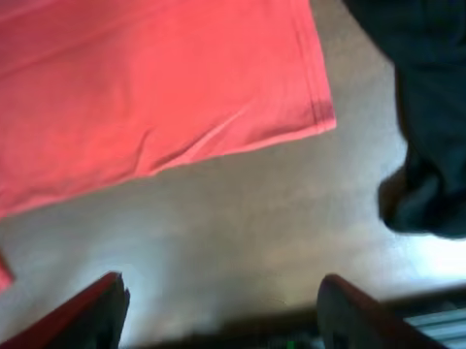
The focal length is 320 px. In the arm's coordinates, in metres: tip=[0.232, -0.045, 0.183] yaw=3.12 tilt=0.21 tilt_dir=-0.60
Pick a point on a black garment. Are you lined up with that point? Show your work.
Black garment: at (458, 43)
Spot straight below the gripper: (261, 146)
Gap right in the picture ≈ 0.134 m
Gap up in the picture ≈ 0.083 m
Picture right, in the arm's axes = (cos(yaw), sin(yaw)) = (cos(3.12), sin(3.12)) = (-1.000, 0.022)
Picture up, in the arm's axes = (-sin(yaw), cos(yaw)) = (-0.022, -1.000)
Move = gap right × picture right + gap up × picture up = 0.134 × (-1.000, 0.022) + 0.083 × (-0.022, -1.000) = (-0.136, -0.080) m
Goal = tip + move = (0.232, -0.045) + (-0.136, -0.080) = (0.096, -0.125) m
Length of the move = √((-0.136)² + (-0.080)²) = 0.158 m
Lined up (within 0.02 m)? 0.158 ≥ 0.02, so no
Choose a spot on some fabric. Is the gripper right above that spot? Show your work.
Fabric: at (83, 93)
Spot straight below the gripper: (261, 146)
Gap right in the picture ≈ -0.167 m
Gap up in the picture ≈ 0.042 m
Picture right, in the arm's axes = (cos(yaw), sin(yaw)) = (cos(3.12), sin(3.12)) = (-1.000, 0.022)
Picture up, in the arm's axes = (-sin(yaw), cos(yaw)) = (-0.022, -1.000)
Move = gap right × picture right + gap up × picture up = -0.167 × (-1.000, 0.022) + 0.042 × (-0.022, -1.000) = (0.166, -0.046) m
Goal = tip + move = (0.232, -0.045) + (0.166, -0.046) = (0.398, -0.091) m
Length of the move = √(0.166² + (-0.046)²) = 0.172 m
Lined up (within 0.02 m)? 0.172 ≥ 0.02, so no
